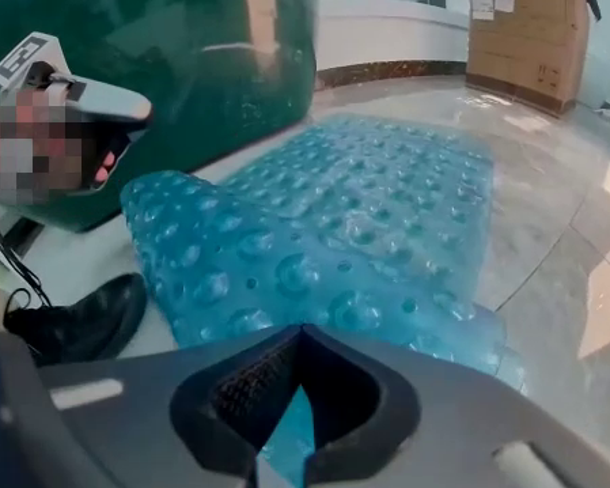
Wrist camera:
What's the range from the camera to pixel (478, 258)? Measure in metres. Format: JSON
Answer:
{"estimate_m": 0.172}
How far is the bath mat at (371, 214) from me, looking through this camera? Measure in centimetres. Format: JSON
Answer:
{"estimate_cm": 23.5}
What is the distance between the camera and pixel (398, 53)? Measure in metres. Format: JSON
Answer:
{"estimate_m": 0.772}
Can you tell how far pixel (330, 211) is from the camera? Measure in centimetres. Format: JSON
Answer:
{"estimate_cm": 25.1}
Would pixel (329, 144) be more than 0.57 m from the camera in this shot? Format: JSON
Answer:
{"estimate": false}
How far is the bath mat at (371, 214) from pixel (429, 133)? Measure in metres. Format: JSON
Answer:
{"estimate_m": 0.283}
